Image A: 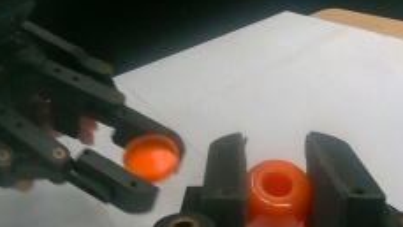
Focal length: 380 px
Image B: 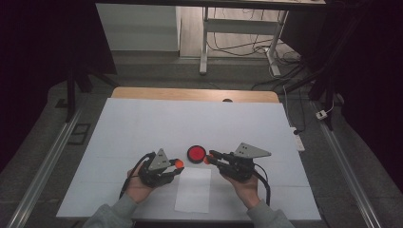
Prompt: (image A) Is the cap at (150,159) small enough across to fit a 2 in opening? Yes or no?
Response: yes

